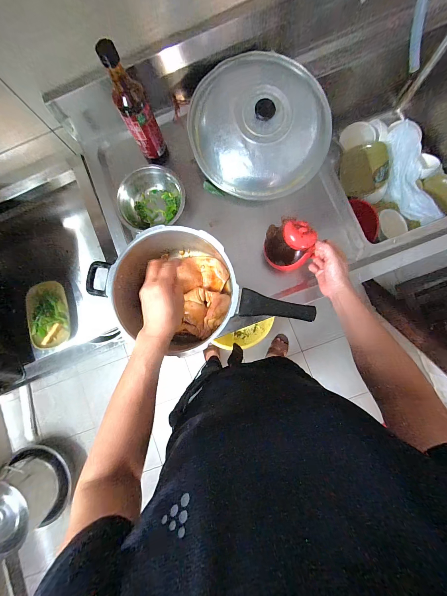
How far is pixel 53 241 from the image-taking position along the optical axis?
843mm

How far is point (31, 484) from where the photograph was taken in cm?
120.3

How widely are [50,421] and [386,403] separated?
1795 millimetres

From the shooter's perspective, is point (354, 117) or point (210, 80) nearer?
point (210, 80)

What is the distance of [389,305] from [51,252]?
4.842ft

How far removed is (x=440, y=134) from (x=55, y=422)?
2329mm

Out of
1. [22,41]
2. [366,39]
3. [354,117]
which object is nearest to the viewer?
[22,41]

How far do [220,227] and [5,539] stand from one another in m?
1.66

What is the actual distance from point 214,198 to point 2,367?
0.78 m

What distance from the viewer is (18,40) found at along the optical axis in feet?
1.53

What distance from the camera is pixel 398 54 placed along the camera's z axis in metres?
0.68

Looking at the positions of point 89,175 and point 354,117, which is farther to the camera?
point 354,117

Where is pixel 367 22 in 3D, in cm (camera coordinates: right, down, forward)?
(34.2, -65.3, 57.7)

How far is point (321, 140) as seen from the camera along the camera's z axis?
0.59m

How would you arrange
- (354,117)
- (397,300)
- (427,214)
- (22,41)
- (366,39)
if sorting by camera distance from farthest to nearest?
1. (397,300)
2. (354,117)
3. (427,214)
4. (366,39)
5. (22,41)

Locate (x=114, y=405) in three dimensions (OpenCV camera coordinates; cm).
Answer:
(-15.3, 15.0, 34.1)

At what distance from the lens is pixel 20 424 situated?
56.45 inches

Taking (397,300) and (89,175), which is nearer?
(89,175)

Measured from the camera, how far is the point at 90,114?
25.91 inches

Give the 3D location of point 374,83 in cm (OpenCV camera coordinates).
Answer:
(46.1, -65.4, 74.1)

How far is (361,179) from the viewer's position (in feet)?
2.68

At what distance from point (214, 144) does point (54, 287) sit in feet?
2.02

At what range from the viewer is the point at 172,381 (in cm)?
136.8
